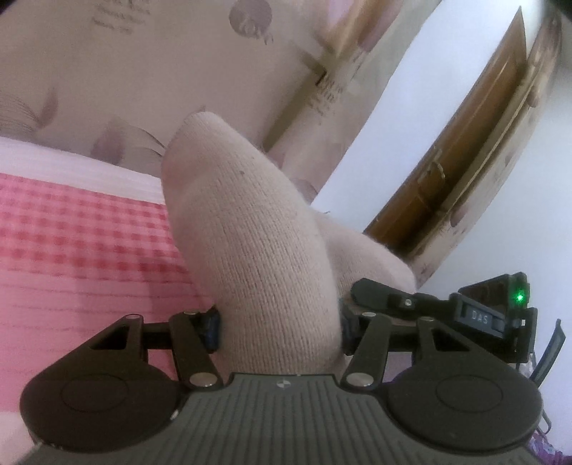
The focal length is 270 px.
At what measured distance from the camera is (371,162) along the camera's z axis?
0.717 metres

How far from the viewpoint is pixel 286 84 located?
427 millimetres

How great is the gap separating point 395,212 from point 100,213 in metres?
0.979

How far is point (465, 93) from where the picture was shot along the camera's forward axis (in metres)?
0.667

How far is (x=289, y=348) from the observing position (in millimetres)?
99

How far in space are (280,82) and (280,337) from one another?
0.448 metres

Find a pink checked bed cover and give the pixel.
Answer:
[71,233]

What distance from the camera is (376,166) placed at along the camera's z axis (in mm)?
741

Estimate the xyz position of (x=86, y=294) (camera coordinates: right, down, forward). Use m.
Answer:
(-0.167, 0.049, 0.180)

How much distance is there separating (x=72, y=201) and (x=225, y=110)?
0.963 feet

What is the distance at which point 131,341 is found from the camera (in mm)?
72

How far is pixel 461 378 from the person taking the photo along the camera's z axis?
0.167 feet

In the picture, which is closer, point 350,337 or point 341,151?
point 350,337

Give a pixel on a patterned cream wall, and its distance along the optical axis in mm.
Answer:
[125,72], 282 mm

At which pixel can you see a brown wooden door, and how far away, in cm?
(464, 150), 90.6 cm

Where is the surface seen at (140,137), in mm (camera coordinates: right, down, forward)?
(-233, -163, 375)

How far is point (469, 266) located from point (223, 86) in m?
1.425

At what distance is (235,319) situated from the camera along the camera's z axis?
10.6cm

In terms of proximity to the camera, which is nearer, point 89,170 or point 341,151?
point 89,170

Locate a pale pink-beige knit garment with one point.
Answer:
[250, 233]

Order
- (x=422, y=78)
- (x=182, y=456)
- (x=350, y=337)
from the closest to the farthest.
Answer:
(x=182, y=456), (x=350, y=337), (x=422, y=78)
